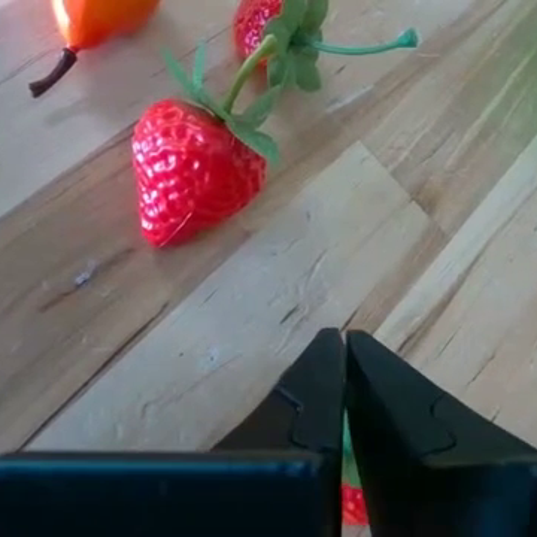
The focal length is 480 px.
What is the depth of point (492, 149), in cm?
17.0
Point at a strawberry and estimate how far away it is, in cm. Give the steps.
Location: (199, 170)
Endpoints: (135, 129), (224, 218)
Apparent span = sqrt((224 - 135)^2 + (218 - 129)^2) = 126 px
Actual span: about 2.9 cm
Depth = focal length * actual span / apparent span = 480 * 2.9 / 126 = 11.0 cm
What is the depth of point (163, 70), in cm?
13.5
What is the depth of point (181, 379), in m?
0.118
